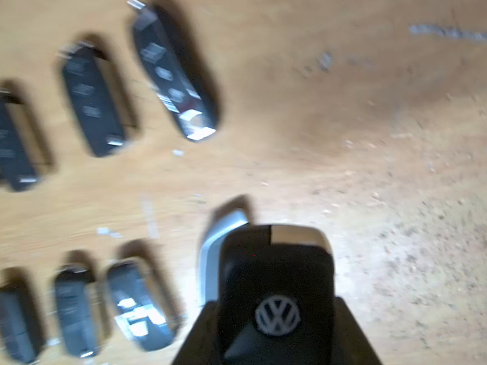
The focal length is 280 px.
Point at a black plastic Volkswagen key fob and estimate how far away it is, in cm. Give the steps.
Location: (87, 71)
Endpoints: (71, 105), (116, 91)
Span in pixels = √((116 − 71)² + (105 − 91)²) = 47 px
True span ≈ 3.0 cm
Depth = focal length × true span / span in pixels = 280 × 3.0 / 47 = 17.9 cm
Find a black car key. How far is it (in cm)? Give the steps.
Location: (163, 50)
Endpoints: (149, 77), (191, 58)
Span in pixels = √((191 − 149)² + (77 − 58)²) = 46 px
True span ≈ 2.6 cm
Depth = focal length × true span / span in pixels = 280 × 2.6 / 46 = 15.8 cm
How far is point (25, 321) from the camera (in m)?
0.23
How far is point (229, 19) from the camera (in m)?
0.17
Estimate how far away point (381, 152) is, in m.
0.16
